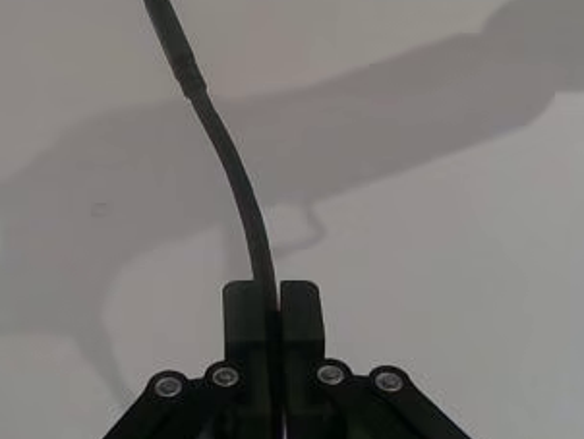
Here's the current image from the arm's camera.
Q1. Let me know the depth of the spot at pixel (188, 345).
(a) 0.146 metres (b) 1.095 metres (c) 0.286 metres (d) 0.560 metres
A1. (c) 0.286 metres

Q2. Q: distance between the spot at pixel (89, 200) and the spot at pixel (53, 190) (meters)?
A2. 0.023 metres.

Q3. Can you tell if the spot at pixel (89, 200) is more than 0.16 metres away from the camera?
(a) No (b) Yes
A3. (b) Yes

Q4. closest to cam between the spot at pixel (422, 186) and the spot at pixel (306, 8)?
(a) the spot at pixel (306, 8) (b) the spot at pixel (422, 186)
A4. (b) the spot at pixel (422, 186)

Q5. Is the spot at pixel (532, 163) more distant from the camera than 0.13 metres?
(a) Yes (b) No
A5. (a) Yes

